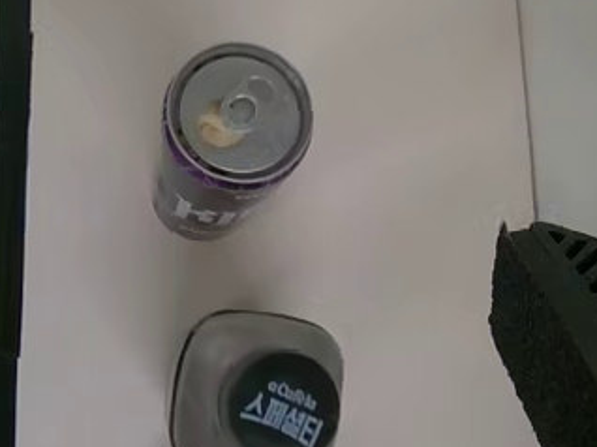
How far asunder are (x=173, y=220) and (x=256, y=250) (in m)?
0.06

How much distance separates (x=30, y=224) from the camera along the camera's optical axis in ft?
1.29

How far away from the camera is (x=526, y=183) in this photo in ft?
1.52

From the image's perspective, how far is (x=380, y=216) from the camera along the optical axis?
439 millimetres

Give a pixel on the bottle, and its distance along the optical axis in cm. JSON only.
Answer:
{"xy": [256, 399], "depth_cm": 24.4}

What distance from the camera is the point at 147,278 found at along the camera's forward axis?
404mm

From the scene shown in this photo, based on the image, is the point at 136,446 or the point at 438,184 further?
the point at 438,184

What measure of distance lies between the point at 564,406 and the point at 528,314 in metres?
0.01

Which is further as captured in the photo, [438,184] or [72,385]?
[438,184]

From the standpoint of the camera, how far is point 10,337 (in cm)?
38.4

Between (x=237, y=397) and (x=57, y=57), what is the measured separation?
0.25m

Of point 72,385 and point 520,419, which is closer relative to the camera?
point 72,385

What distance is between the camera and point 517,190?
18.16 inches

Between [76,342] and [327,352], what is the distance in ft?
0.56

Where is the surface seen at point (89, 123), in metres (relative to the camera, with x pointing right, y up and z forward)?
(-0.117, 0.056, 0.410)

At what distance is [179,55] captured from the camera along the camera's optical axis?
0.43 m

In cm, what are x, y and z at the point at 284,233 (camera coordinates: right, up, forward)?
(-0.8, -0.6, 42.4)

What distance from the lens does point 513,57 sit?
0.47 meters
